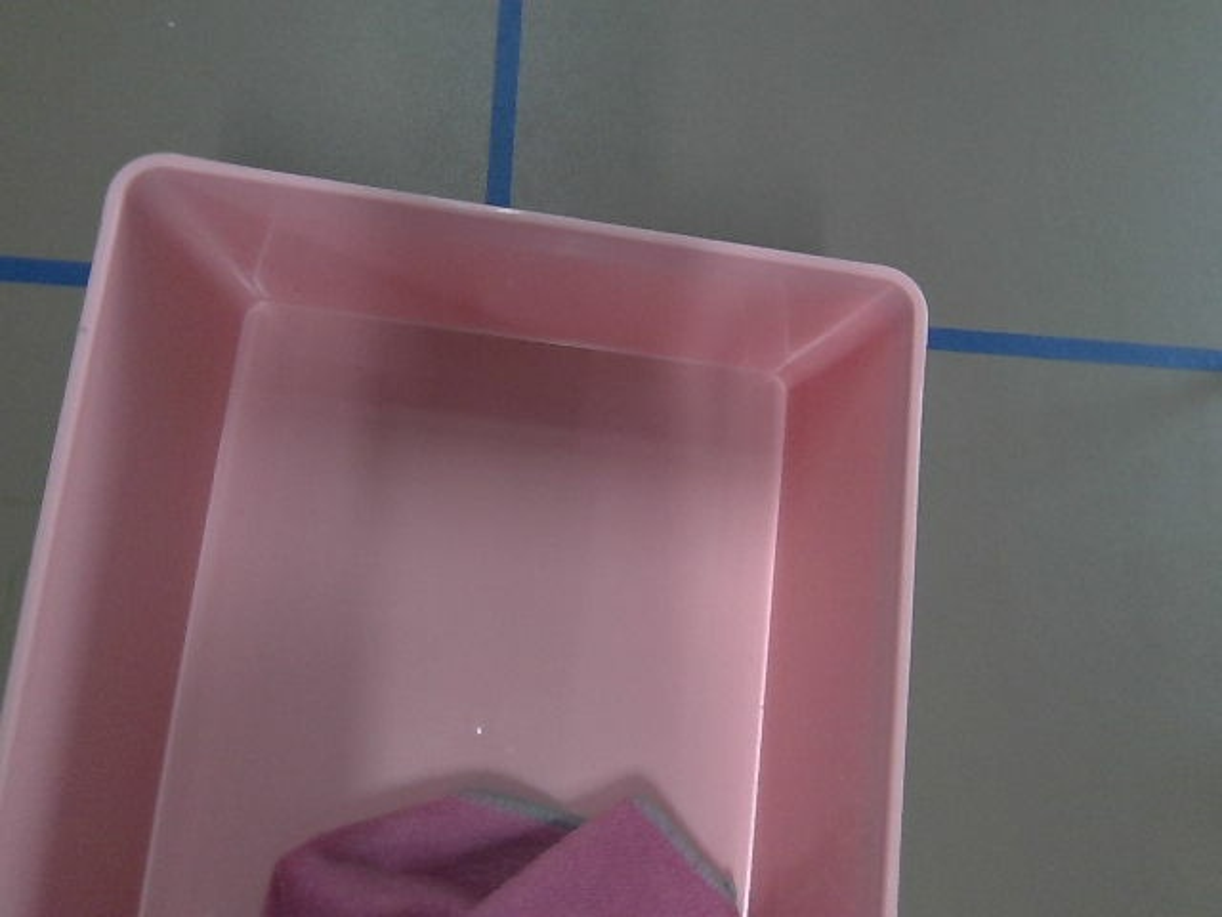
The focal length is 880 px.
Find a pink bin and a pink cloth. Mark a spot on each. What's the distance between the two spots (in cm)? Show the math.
Pink bin: pixel (848, 497), depth ≈ 30.7 cm
Pink cloth: pixel (501, 864), depth ≈ 33.0 cm
Difference in the image plane ≈ 18.6 cm
Depth difference = 33.0 - 30.7 = 2.3 cm
Distance = √(difference in the image plane² + depth difference²) = √(18.6² + 2.3²) = 18.7 cm
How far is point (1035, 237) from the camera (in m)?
0.40
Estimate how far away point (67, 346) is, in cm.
33.9
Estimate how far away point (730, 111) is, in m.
0.39
